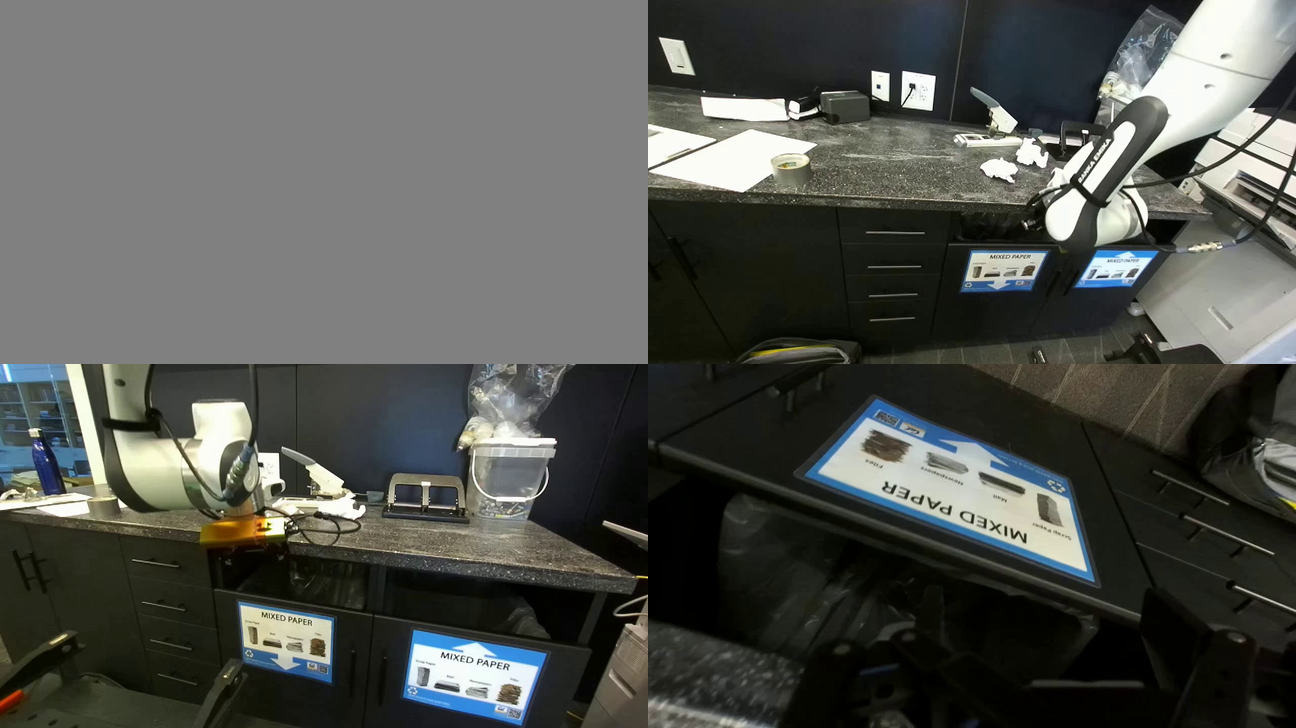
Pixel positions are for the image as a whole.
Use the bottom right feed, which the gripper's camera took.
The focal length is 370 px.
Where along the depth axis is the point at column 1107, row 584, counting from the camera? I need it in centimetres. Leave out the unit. 35.8
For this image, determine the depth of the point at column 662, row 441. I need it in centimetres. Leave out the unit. 27.2
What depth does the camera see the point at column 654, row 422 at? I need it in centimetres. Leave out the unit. 28.4
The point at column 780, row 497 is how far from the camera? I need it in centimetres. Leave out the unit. 29.0
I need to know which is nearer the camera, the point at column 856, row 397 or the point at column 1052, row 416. point at column 856, row 397
